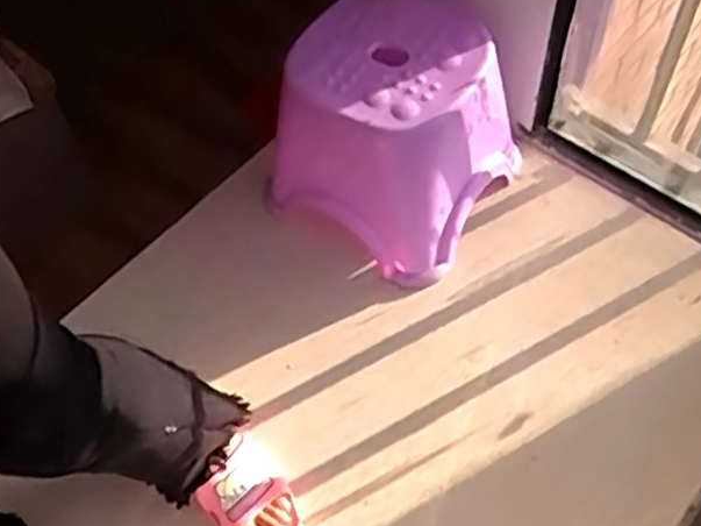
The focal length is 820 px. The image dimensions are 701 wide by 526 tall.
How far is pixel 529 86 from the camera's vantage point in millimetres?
1050

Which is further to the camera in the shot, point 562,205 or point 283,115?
point 562,205

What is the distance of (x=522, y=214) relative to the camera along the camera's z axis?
1120mm

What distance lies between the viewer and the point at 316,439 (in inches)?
38.67

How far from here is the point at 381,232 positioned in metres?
1.020

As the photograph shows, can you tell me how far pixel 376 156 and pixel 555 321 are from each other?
0.343 metres

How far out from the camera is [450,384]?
1044mm

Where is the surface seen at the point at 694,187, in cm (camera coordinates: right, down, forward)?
(47.4, -10.3, 112.0)

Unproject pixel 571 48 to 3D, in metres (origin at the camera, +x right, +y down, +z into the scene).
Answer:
(0.277, -0.269, 1.015)

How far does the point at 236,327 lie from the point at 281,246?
130 millimetres

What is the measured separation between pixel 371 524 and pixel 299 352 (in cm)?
23.1

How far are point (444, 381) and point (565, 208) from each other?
293 mm

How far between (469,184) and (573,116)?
0.762 feet

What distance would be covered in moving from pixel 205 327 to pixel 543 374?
45.9 cm

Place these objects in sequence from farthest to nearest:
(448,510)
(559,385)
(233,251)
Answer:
(233,251)
(559,385)
(448,510)

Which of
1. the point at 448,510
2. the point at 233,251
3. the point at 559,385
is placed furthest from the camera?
the point at 233,251

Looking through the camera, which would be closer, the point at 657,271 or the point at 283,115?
the point at 283,115

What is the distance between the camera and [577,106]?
1.109m

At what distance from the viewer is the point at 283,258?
111.8cm

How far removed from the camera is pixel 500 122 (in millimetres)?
1060

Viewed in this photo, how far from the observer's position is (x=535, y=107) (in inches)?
42.77

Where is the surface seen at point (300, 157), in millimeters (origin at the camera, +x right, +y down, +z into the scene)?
(-62, -130, 1001)

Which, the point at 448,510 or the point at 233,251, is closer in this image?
the point at 448,510
